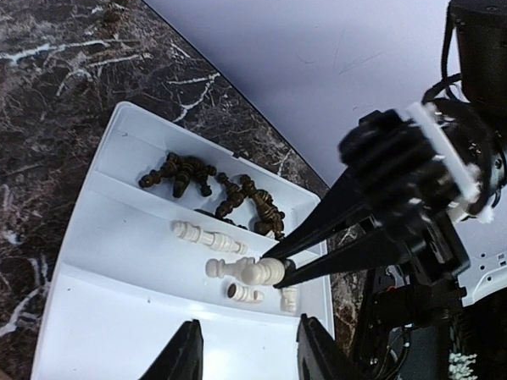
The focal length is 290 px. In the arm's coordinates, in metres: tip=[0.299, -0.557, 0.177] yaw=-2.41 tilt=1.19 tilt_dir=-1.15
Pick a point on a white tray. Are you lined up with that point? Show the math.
White tray: at (129, 280)
Where the gripper would land if lowered straight down: (130, 345)
Gap right in the image ≈ -0.008 m
Gap up in the image ≈ 0.054 m
Image right, in the arm's axes = (cos(yaw), sin(yaw)) = (cos(-2.41), sin(-2.41)) = (-0.744, -0.668)
Image up, in the arm's axes = (-sin(yaw), cos(yaw)) = (0.668, -0.744)
Move = gap right × image right + gap up × image up = -0.008 × (-0.744, -0.668) + 0.054 × (0.668, -0.744) = (0.042, -0.035) m
Goal = tip + move = (0.299, -0.557) + (0.042, -0.035) = (0.341, -0.592) m
Distance to move = √(0.042² + (-0.035)²) = 0.055 m
Lined up (within 0.02 m)? 0.055 ≥ 0.02, so no
